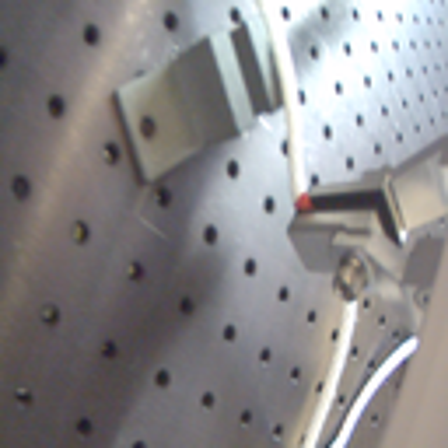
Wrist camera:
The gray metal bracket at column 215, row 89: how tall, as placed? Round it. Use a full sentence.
As it sits, the gray metal bracket at column 215, row 89 is 3 centimetres tall.

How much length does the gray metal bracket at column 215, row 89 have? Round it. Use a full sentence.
The overall length of the gray metal bracket at column 215, row 89 works out to 6 centimetres.

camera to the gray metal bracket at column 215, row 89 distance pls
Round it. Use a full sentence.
The image puts the gray metal bracket at column 215, row 89 at a depth of 13 centimetres.

